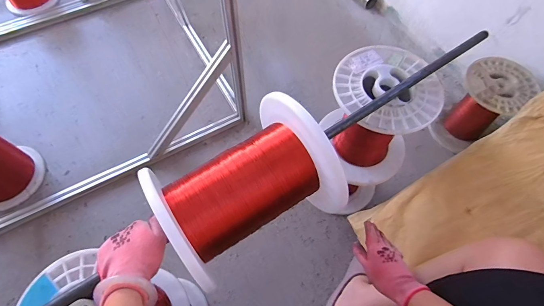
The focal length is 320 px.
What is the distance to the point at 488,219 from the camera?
56.5 cm

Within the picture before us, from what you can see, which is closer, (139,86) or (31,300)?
(31,300)

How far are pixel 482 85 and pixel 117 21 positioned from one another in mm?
1342

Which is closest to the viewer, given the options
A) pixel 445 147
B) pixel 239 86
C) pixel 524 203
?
pixel 524 203

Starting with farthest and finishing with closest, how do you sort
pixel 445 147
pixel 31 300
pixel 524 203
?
pixel 445 147, pixel 524 203, pixel 31 300

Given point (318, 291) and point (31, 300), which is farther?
point (318, 291)

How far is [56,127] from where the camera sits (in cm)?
105.6

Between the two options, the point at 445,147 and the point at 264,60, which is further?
the point at 264,60

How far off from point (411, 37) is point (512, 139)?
803mm

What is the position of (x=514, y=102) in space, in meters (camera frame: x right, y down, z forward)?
(0.637, -0.133, 0.848)

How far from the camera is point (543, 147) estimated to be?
0.524 metres

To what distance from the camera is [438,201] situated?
0.645 metres

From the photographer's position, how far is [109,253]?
1.352ft

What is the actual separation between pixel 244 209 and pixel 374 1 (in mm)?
1195

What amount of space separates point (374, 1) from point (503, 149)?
967 millimetres

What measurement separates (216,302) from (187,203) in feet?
1.688

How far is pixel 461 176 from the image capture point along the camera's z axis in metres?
0.608

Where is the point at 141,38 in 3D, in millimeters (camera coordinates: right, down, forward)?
(-524, -458, 1266)

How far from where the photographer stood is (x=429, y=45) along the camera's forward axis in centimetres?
118.1

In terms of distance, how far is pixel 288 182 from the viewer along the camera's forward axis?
45.8 cm

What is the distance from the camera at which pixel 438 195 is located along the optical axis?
2.110ft

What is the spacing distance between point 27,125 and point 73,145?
0.629 ft

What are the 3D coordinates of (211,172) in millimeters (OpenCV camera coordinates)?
(-85, 27, 443)
